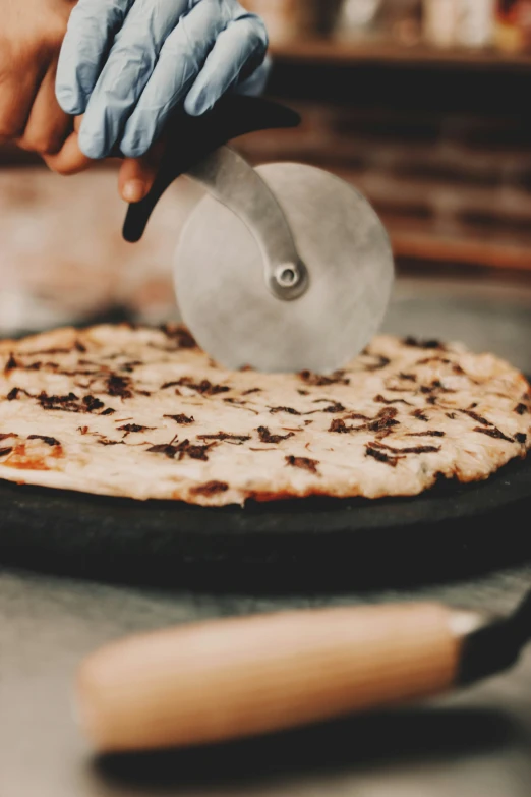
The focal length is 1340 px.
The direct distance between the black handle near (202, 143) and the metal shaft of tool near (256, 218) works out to 4.3 cm.
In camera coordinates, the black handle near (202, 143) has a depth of 59.4 cm.
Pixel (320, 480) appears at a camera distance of 50.4 cm.
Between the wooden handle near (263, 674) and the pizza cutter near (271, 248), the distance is 26.7 cm.
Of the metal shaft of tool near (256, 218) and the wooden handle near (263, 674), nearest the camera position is the wooden handle.
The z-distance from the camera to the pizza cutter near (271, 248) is 61.6 cm.
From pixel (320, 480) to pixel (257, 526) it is 3.5 cm.
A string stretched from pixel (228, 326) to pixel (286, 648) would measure 26.7 cm.
